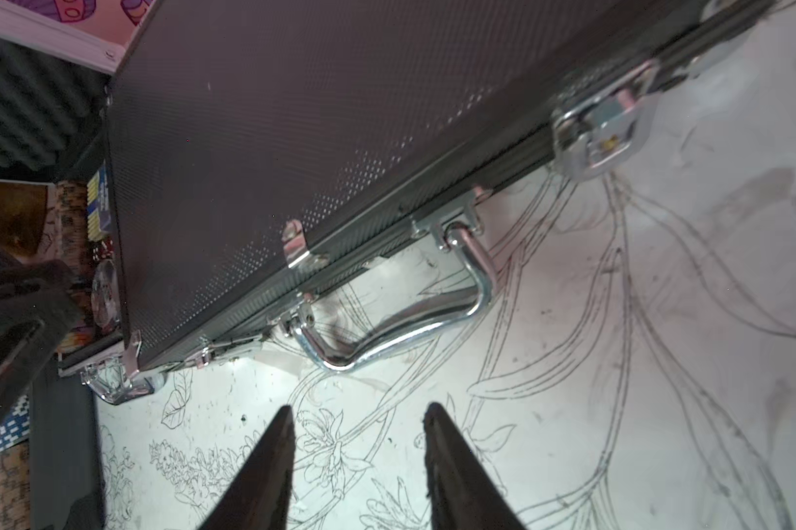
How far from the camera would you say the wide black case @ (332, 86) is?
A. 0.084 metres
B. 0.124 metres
B

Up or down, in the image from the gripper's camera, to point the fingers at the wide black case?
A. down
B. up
B

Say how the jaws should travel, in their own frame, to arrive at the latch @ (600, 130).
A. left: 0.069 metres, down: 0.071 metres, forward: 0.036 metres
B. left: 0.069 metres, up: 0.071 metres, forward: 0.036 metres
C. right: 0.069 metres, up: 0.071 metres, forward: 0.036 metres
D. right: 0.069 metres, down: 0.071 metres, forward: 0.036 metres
C

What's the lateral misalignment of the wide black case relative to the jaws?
Left: 0.011 metres

